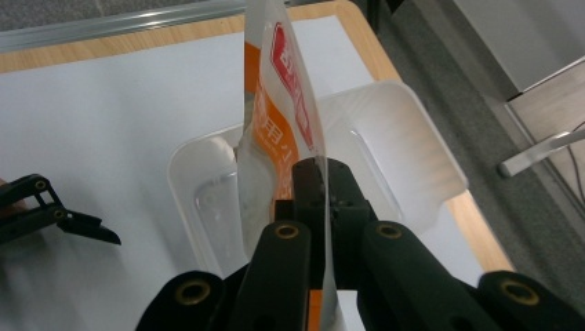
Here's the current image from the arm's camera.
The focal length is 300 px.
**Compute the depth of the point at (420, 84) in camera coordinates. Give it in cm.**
Approximately 135.0 centimetres

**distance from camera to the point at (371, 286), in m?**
Approximately 0.065 metres

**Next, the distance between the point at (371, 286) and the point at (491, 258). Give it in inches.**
Approximately 16.1 inches

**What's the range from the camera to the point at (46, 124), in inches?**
Approximately 11.0 inches

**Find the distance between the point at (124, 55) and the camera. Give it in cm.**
Approximately 32.2 centimetres

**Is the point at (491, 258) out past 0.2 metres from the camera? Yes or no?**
Yes

